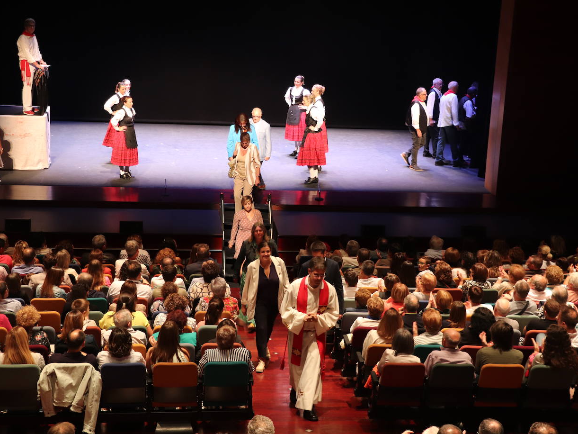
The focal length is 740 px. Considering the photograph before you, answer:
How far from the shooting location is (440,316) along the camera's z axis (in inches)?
209

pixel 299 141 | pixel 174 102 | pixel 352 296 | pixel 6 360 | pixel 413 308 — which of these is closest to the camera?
pixel 6 360

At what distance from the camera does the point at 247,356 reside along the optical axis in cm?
496

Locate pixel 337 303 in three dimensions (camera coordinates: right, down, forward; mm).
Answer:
(353, 629, 5365)

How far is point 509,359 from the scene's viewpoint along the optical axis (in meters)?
5.00

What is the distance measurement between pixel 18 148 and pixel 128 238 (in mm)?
3510

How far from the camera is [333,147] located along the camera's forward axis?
13.9 metres

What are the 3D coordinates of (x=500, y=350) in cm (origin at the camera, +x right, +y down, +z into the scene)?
(143, 90, 501)

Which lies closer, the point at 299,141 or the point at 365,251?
the point at 365,251

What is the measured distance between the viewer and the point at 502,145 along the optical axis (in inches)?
404

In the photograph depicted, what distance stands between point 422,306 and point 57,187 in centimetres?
587

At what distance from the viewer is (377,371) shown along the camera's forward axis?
16.9ft

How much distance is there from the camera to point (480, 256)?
7.40 meters

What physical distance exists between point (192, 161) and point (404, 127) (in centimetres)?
583

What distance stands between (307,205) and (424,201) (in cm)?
169

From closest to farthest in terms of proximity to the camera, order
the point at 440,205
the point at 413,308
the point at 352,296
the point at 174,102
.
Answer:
the point at 413,308
the point at 352,296
the point at 440,205
the point at 174,102

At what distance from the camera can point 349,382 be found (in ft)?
19.4

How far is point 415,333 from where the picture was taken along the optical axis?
5.43 m

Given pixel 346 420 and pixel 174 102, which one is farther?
pixel 174 102

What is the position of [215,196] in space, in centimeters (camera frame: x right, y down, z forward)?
(-99, -28, 996)

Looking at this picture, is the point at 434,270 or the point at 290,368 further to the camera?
the point at 434,270

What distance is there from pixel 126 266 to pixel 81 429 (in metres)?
1.67

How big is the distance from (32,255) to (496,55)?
6915mm
